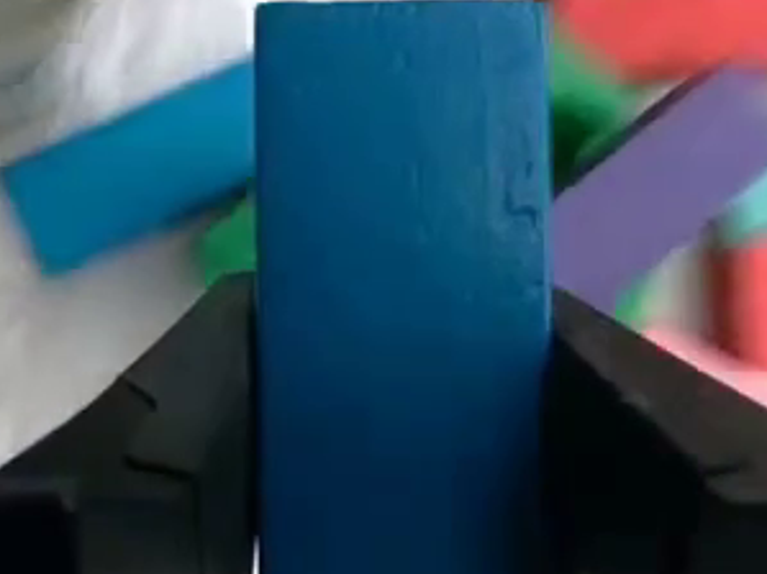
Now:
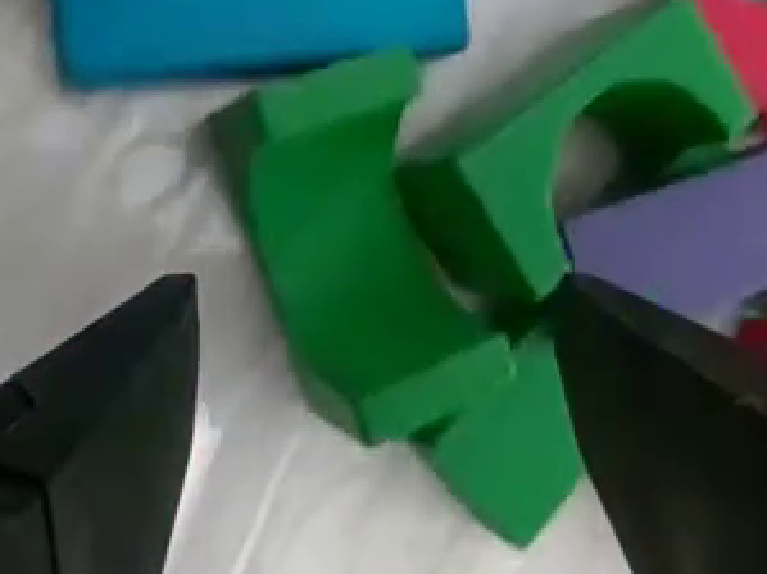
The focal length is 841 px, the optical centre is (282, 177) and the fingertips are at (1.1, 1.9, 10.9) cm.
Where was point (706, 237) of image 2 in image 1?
[621, 216]
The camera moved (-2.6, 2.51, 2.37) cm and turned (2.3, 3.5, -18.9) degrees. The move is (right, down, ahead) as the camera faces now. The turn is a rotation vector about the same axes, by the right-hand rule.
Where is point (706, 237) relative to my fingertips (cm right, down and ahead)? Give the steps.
In image 1: (621, 216)
Lens distortion: small
With the camera's turn undone = (621, 216) rotated by (-2.3, -3.5, 18.9) degrees = (530, 346)
Parallax in x = 530 - 706 = -176 px
Pixels from centre = 530 - 282 = 248 px
Depth = (focal length · move right - pixels from centre · move ahead) / parallax = (841 · (-2.6) - 248 · 2.37) / (-176) = (-2186.6 - 587.76) / (-176) = -2774.36 / (-176) = 15.8 cm
Right of the camera = (x - centre x) · depth / focal length = (706 - 282) · 15.8 / 841 = 8.0 cm
Down from the camera = (y - centre y) · depth / focal length = (237 - 177) · 15.8 / 841 = 1.1 cm
Offset = (right, down, depth) - fingertips = (8.0, 1.1, 15.8) - (1.1, 1.9, 10.9) = (6.9, -0.8, 4.9) cm
Between the fingers? no
